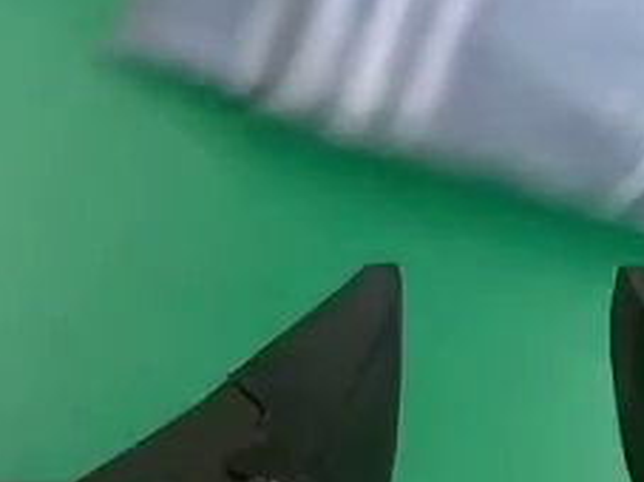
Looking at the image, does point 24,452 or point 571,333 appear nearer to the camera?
point 24,452

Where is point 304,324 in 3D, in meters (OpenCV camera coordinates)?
(-0.001, 0.008, 0.089)

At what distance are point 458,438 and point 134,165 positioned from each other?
0.12 m

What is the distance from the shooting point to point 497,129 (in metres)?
0.26

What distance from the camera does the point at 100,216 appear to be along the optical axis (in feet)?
0.81

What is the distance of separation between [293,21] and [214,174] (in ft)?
0.16

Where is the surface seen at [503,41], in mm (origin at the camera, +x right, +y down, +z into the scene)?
(50, -55, 246)

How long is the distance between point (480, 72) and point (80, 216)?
0.11 m

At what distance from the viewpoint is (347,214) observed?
10.61 inches

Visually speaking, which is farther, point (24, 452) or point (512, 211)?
point (512, 211)

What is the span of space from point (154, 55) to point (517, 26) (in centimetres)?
10.3

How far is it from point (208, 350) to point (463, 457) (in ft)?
0.25

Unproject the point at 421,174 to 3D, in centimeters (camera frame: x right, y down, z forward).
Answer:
(3.1, -2.1, 28.3)

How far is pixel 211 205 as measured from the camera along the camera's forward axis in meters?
0.26

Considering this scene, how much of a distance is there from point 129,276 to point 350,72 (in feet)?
0.26

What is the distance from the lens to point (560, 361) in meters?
0.28

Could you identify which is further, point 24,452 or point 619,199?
point 619,199

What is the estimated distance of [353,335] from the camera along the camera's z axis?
0.281 feet

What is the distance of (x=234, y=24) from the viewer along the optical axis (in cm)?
25.3

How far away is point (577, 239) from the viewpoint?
0.963 ft

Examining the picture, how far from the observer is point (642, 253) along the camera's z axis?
0.30 meters
